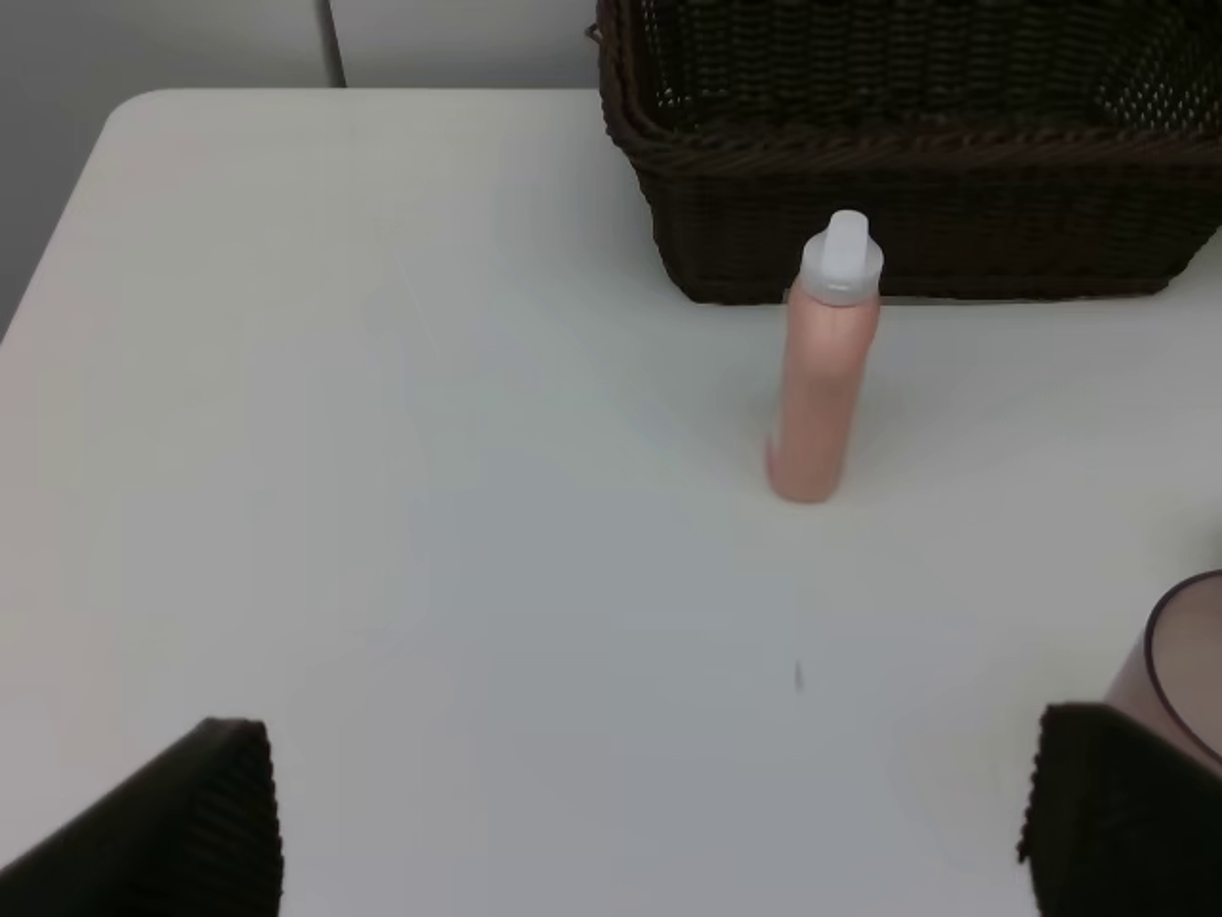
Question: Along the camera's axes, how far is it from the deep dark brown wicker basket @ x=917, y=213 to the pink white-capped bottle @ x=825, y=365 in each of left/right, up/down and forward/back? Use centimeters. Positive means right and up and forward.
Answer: [-5.3, -7.1, -8.2]

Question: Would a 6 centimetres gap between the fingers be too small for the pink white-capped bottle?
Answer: no

